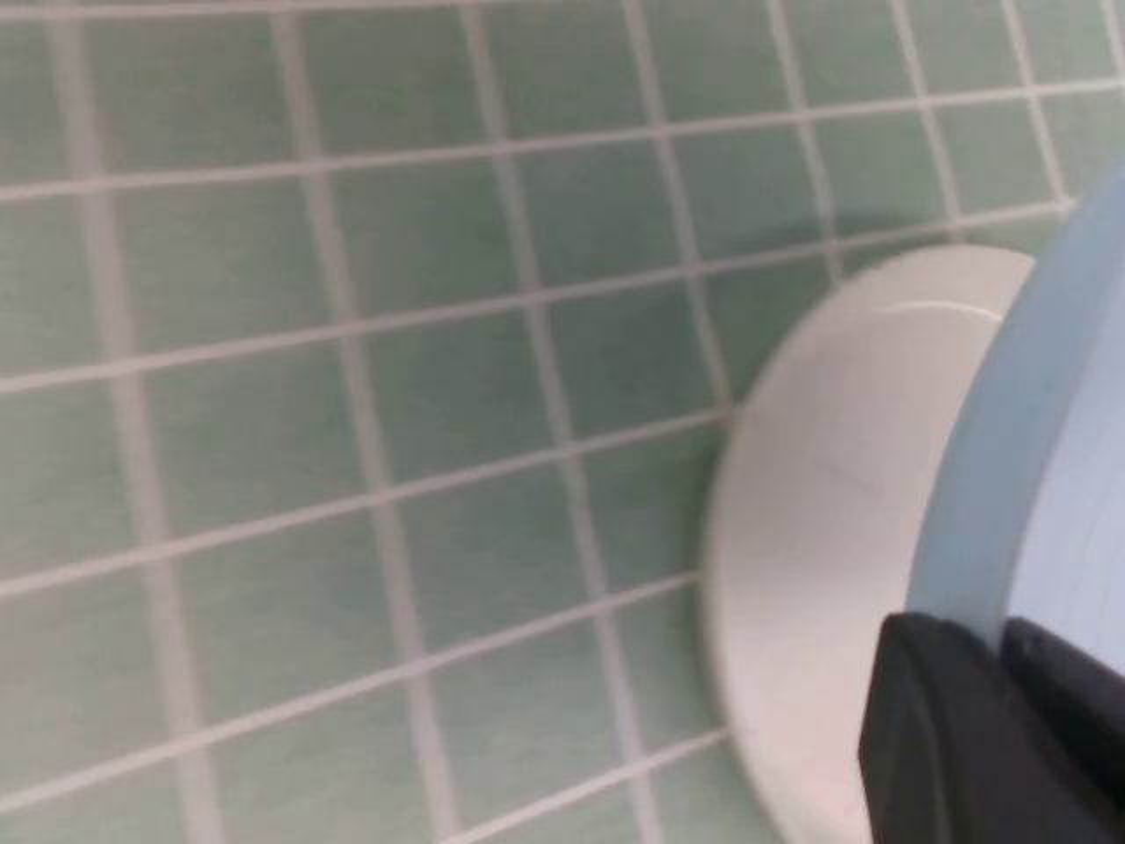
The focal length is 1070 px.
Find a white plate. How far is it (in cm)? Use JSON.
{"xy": [828, 526], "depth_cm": 28.3}
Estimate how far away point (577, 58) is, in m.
0.300
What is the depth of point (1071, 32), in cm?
36.0
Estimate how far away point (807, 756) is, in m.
0.269
